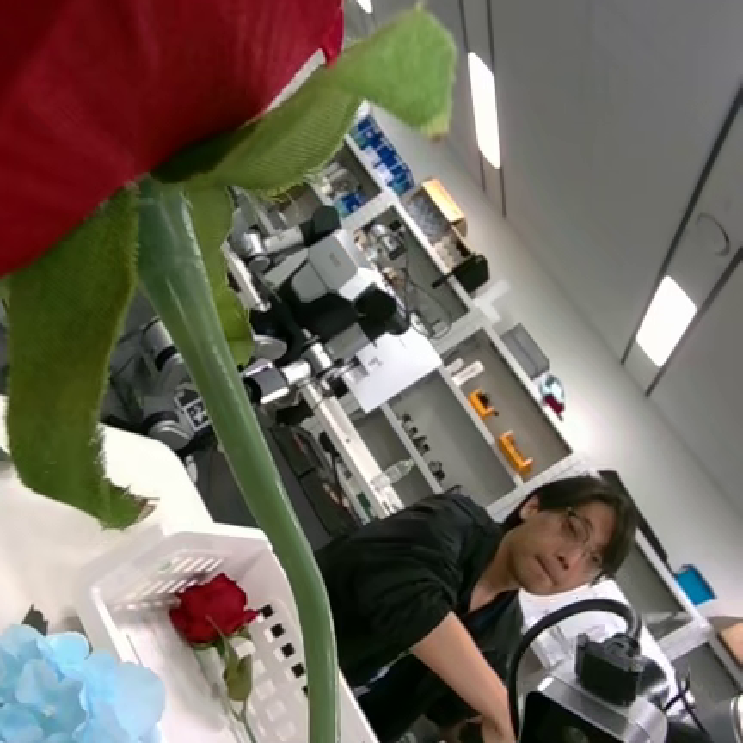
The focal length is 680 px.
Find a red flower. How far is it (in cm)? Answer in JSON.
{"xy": [219, 607], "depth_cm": 71.2}
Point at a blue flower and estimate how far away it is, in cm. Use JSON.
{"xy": [64, 730], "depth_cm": 33.8}
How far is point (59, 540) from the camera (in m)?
0.63
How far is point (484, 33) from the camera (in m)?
4.36
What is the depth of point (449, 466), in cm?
568.5
